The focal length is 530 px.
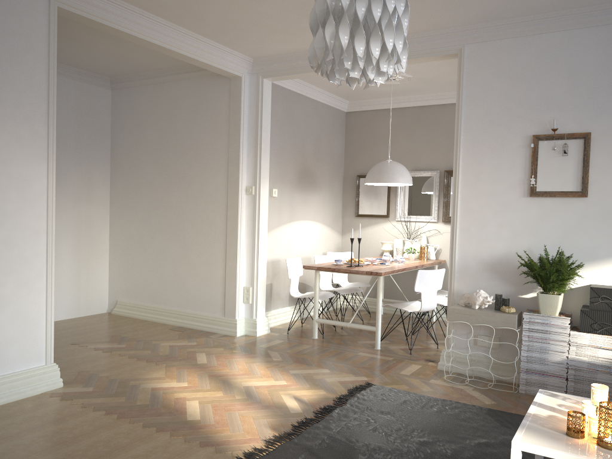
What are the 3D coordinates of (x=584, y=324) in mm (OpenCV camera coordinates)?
(1923, 601, 3663)

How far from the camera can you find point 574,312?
12.8 feet

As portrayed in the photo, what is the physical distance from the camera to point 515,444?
180 cm

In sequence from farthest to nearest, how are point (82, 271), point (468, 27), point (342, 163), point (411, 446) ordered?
point (342, 163) → point (82, 271) → point (468, 27) → point (411, 446)

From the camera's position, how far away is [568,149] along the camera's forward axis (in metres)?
3.90

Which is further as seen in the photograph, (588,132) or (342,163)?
(342,163)

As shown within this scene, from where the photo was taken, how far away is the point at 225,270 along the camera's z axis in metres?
5.47

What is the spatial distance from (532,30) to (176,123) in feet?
11.9

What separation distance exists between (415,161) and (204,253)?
2.93 meters

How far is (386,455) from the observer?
9.16ft

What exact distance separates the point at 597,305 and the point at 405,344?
6.52 feet

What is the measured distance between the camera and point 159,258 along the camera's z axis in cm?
596

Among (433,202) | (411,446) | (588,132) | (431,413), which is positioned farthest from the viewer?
(433,202)

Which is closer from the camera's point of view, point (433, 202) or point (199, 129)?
point (199, 129)

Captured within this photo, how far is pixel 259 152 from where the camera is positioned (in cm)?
537

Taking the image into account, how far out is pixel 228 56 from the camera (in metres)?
5.03

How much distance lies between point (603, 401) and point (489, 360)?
246 cm

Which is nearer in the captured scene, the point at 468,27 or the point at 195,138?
the point at 468,27

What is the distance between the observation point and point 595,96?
12.5 ft

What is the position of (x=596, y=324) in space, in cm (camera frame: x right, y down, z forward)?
(199, 59, 362)

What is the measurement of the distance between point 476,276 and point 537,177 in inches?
35.3

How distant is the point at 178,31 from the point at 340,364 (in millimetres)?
3113

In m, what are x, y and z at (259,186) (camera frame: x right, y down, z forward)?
(-0.48, -0.52, 5.39)
